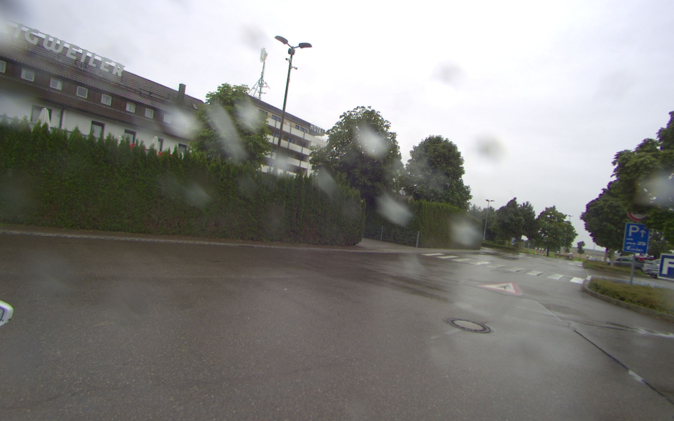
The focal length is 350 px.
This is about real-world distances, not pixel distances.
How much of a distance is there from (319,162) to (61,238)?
1749 cm

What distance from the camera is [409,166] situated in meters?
37.9

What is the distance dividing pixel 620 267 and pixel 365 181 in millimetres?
20992

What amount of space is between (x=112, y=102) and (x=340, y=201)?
26727 mm

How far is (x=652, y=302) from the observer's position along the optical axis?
360 inches

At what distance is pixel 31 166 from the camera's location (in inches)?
390

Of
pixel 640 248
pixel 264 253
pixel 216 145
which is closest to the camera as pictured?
pixel 640 248

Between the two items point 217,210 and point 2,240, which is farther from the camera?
point 217,210

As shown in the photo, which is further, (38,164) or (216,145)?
(216,145)

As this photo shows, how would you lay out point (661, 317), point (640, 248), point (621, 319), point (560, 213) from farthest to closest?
point (560, 213)
point (640, 248)
point (661, 317)
point (621, 319)

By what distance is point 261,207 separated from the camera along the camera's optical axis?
45.7 feet

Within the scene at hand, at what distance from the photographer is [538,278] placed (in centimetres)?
1350

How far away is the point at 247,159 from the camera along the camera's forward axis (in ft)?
53.4

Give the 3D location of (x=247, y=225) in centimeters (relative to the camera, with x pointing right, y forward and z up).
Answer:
(-358, 1366, -19)

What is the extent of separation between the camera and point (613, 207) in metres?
26.3

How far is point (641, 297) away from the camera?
31.3 feet

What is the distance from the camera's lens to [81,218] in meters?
10.6

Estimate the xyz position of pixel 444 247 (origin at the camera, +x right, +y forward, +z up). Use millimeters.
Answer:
(7758, 25430, -1922)

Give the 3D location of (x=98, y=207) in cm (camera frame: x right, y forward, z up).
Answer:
(-755, 1088, 38)

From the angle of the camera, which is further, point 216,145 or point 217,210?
point 216,145

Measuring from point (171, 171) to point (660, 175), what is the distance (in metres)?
14.7

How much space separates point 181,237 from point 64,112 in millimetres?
24340

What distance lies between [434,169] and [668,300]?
2836cm
